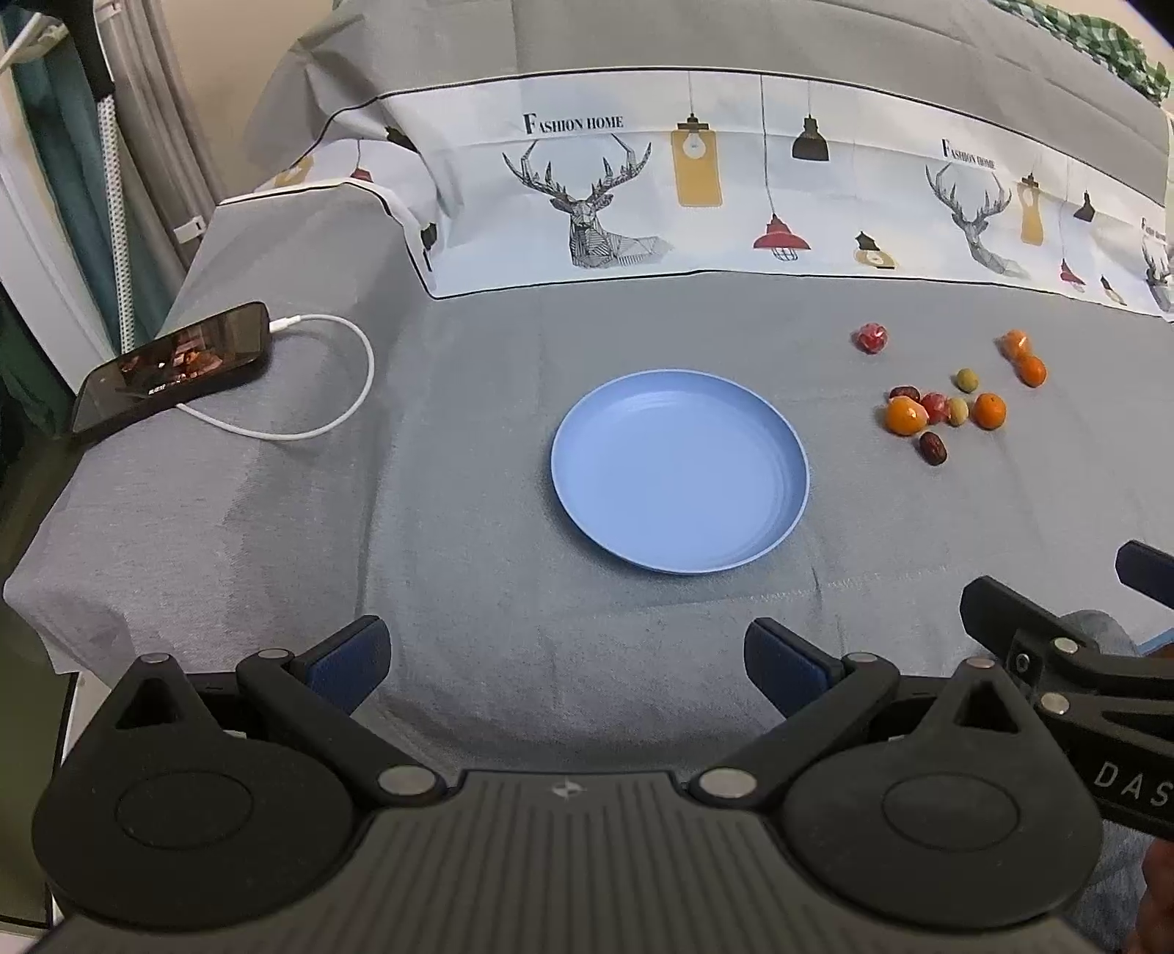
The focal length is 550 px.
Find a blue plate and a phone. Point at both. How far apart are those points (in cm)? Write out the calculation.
Blue plate: pixel (679, 472), depth ≈ 42.5 cm
Phone: pixel (218, 352), depth ≈ 29.7 cm
Difference in the image plane ≈ 32.6 cm
Depth difference = 42.5 - 29.7 = 12.8 cm
Straight-line distance = √(difference in the image plane² + depth difference²) = √(32.6² + 12.8²) = 35.0 cm
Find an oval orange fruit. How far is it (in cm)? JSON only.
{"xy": [988, 412], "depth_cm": 42.8}
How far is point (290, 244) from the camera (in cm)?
38.6
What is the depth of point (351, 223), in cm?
43.8
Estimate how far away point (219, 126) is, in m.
0.682
